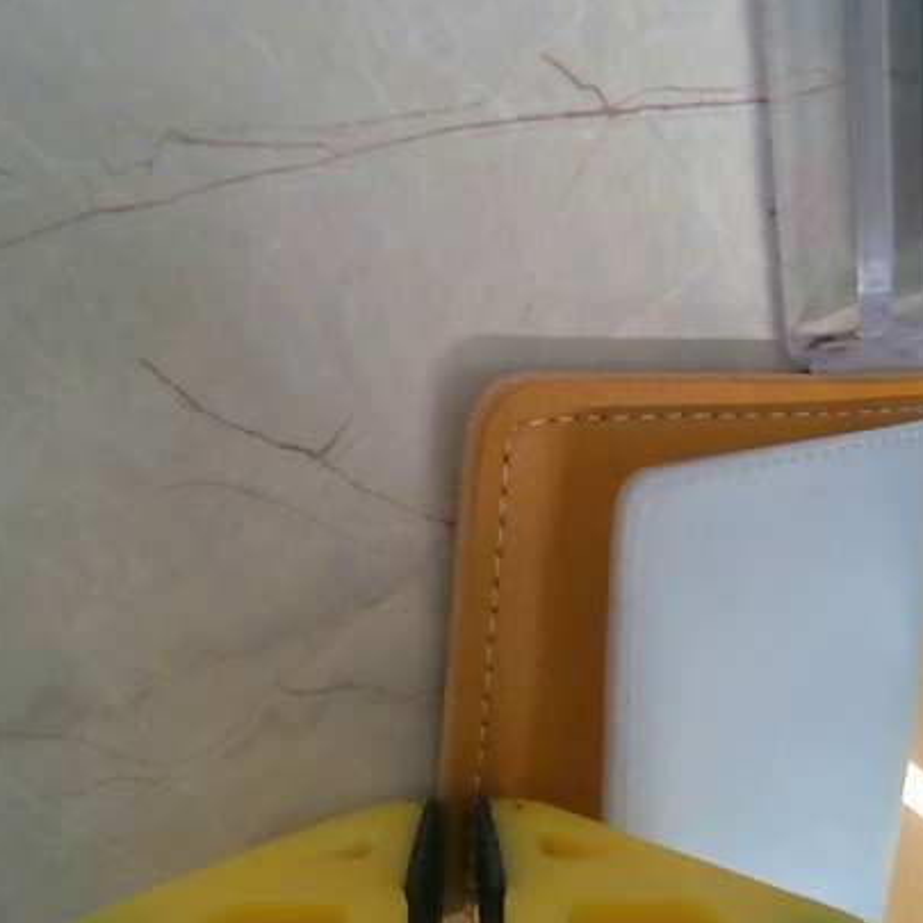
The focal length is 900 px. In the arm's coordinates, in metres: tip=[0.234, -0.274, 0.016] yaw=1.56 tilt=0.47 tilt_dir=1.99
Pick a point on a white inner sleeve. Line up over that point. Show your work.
White inner sleeve: at (771, 664)
Spot straight below the gripper: (457, 845)
Error right in the picture ~ 0.034 m
Error up in the picture ~ 0.016 m
Picture right, in the arm's axes = (cos(yaw), sin(yaw)) = (cos(1.56), sin(1.56)) = (0.011, 1.000)
Picture up, in the arm's axes = (-sin(yaw), cos(yaw)) = (-1.000, 0.011)
Move = error right * picture right + error up * picture up = 0.034 * (0.011, 1.000) + 0.016 * (-1.000, 0.011) = (-0.016, 0.034) m
Goal = tip + move = (0.234, -0.274) + (-0.016, 0.034) = (0.218, -0.240) m
Length of the move = sqrt((-0.016)**2 + 0.034**2) = 0.038 m
Lined up to begin with (within 0.02 m)? 0.038 >= 0.02, so no
